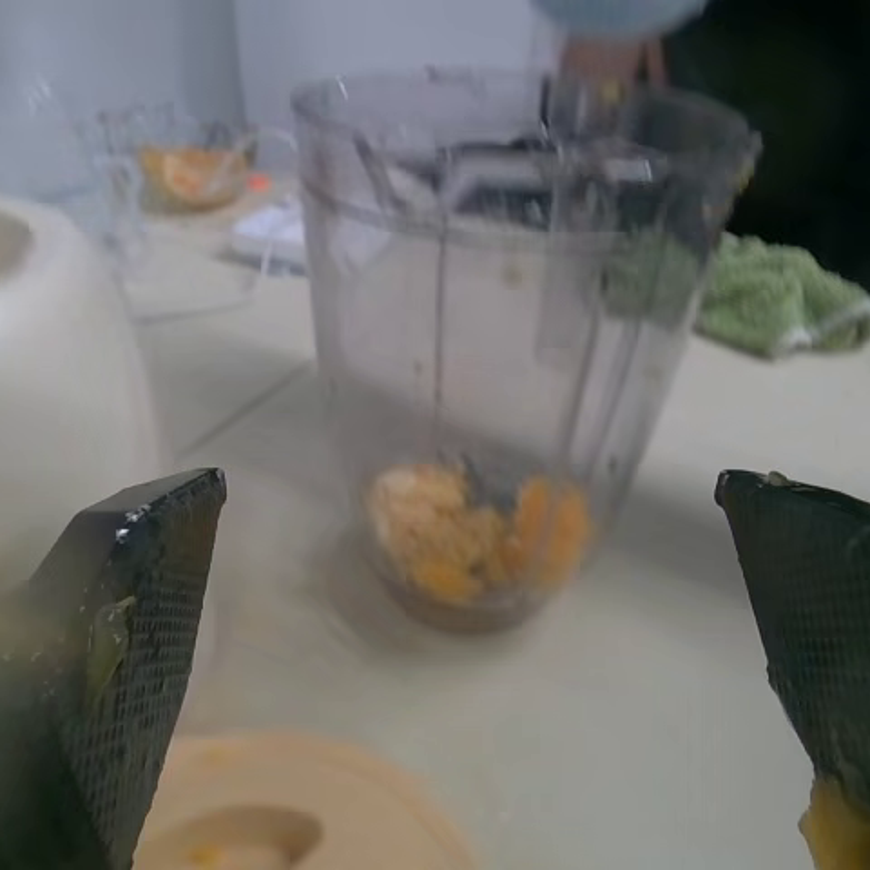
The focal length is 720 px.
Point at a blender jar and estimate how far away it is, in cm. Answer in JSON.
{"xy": [512, 227], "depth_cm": 16.1}
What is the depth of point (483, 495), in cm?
21.8
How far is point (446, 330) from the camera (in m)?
0.182
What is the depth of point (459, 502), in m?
0.220
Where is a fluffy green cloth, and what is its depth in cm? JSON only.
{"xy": [774, 303], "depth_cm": 49.3}
